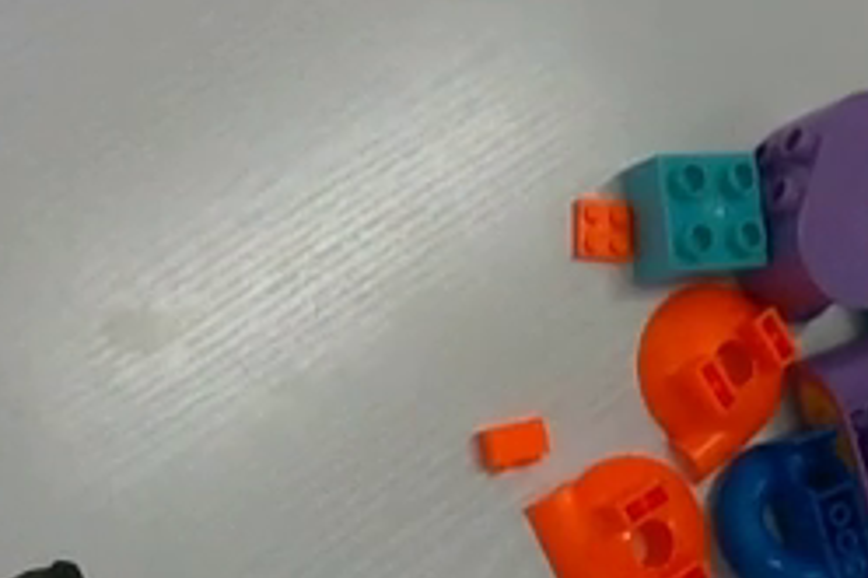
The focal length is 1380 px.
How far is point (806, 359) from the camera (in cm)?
39.3
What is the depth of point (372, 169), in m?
0.35
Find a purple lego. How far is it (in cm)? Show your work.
Position in the image: (852, 166)
Opposite edges: (828, 306), (851, 97)
Size in the image = √((851 - 828)² + (306 - 97)²) = 210 px
True size ≈ 5.9 cm
Distance = focal length · true size / size in the image = 1380 · 5.9 / 210 = 38.8 cm
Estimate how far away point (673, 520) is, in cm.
36.7
